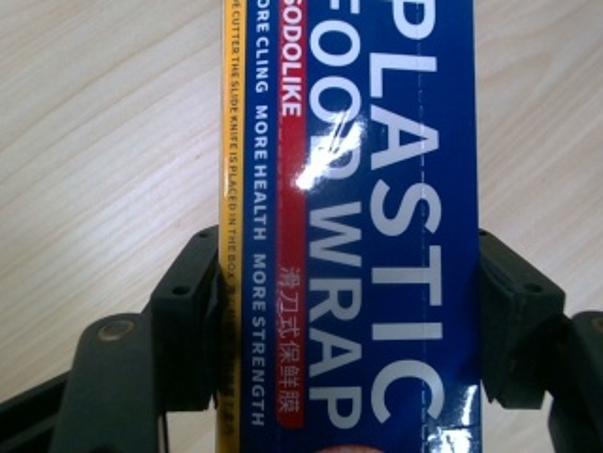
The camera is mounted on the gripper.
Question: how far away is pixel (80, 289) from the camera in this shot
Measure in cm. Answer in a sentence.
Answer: Pixel (80, 289) sits about 21.0 centimeters away.

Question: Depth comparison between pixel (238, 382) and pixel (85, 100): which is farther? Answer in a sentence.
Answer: I think pixel (85, 100).

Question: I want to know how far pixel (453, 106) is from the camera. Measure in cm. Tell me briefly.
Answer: Roughly 8.8 centimeters from the viewpoint.

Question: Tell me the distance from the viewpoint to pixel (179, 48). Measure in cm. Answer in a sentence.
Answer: The depth is 20.7 centimeters.

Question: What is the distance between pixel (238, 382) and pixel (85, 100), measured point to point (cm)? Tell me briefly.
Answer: About 18.2 centimeters apart.

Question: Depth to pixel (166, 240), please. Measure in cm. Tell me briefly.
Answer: About 21.4 centimeters from the camera.

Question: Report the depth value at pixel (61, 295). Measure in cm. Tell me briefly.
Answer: Depth: 20.9 centimeters.

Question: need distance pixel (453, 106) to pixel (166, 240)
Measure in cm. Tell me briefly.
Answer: Looks like 16.6 centimeters.

